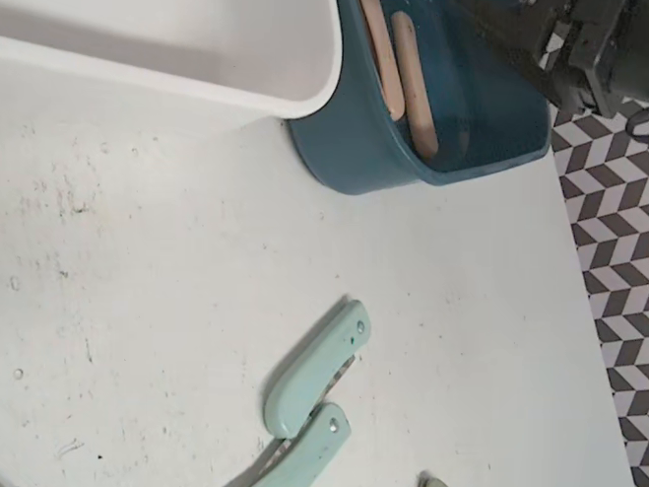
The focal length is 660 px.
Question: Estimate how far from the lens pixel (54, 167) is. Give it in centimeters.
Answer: 25.0 centimetres

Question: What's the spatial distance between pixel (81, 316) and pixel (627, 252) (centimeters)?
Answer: 67.9 centimetres

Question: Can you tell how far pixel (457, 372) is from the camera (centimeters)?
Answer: 48.6 centimetres

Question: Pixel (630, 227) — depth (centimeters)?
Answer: 78.4 centimetres

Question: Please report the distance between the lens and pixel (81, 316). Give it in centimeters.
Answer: 24.7 centimetres

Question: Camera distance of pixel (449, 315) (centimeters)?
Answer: 49.3 centimetres

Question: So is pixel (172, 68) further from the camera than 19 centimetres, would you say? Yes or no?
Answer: Yes

